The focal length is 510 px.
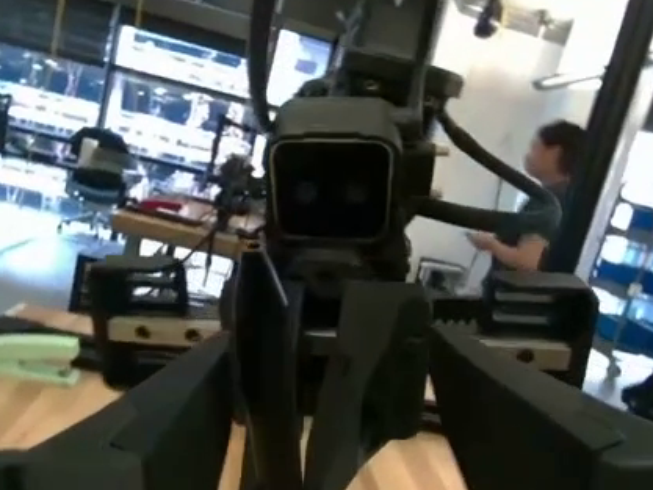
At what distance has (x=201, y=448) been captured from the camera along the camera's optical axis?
0.250 feet

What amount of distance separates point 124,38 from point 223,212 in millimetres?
2897

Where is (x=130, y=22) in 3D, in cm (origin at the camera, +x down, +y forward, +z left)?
(-186.3, 417.0, 164.4)

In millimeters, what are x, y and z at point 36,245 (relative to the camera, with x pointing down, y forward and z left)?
(-2, 3790, 2275)

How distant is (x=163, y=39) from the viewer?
416.8 cm

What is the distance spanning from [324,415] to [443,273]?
16.153 feet

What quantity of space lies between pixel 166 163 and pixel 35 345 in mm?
3940

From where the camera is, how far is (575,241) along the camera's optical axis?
27.94 inches

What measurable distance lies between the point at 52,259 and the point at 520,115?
404.8 centimetres

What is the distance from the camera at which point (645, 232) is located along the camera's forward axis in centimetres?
460.1

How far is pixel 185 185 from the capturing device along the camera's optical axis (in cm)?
433.6

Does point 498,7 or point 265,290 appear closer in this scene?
point 265,290

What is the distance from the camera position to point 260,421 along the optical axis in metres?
0.102

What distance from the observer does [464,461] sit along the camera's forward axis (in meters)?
0.091

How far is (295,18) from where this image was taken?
4480 millimetres

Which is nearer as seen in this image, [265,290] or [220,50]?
[265,290]

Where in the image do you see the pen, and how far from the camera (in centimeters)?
[259, 385], 9.9 centimeters

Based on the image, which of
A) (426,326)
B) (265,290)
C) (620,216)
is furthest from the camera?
(620,216)
